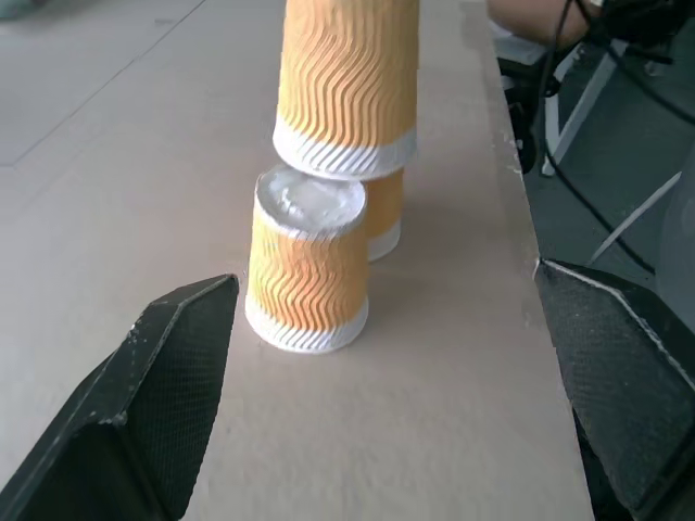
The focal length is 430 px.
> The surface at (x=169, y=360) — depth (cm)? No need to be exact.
7 centimetres
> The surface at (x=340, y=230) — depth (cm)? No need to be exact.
18 centimetres
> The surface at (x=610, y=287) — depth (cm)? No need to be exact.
7 centimetres
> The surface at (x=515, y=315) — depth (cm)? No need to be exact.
25 centimetres
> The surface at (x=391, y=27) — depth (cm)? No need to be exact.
16 centimetres
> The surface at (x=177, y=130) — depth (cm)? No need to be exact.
36 centimetres
